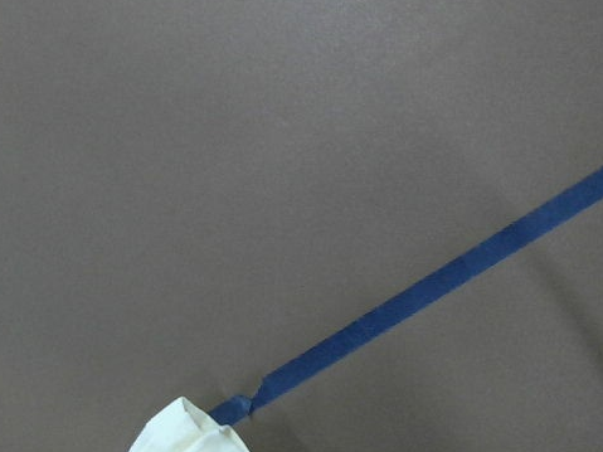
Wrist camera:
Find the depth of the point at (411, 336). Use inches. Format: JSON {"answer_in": 9.1}
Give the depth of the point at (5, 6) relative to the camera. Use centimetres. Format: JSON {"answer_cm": 27.4}
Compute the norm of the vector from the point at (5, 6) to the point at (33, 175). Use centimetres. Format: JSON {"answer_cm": 8.3}
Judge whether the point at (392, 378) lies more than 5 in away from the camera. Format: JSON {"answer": true}
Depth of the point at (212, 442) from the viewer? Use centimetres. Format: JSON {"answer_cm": 23.0}
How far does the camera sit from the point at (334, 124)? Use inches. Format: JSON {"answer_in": 9.6}
